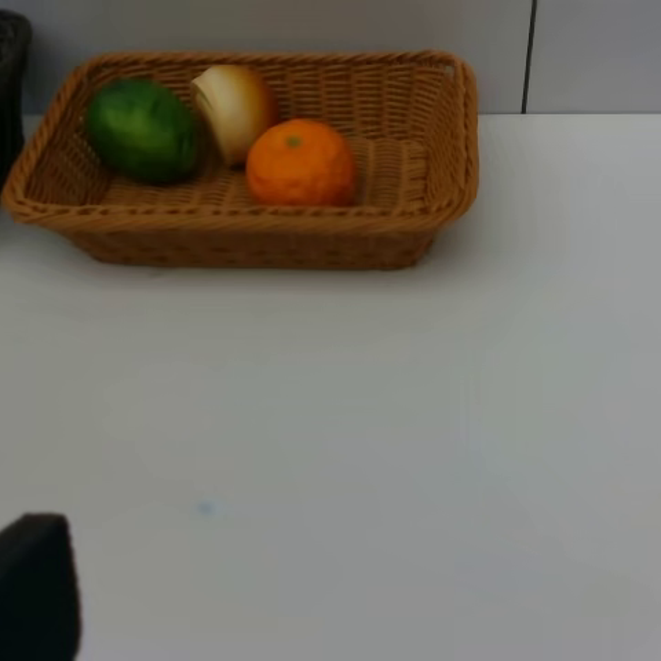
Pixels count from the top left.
What's the green fruit at pixel x=142, y=130's width? Answer: It measures about 75 mm.
What is the Euclidean distance between the tan basket at pixel x=435, y=150 and the green fruit at pixel x=142, y=130? Answer: Looks like 204 mm.
Please tell me the depth of the tan basket at pixel x=435, y=150 as seen from the camera. Answer: About 593 mm from the camera.
longest dimension the tan basket at pixel x=435, y=150 Answer: Looks like 291 mm.
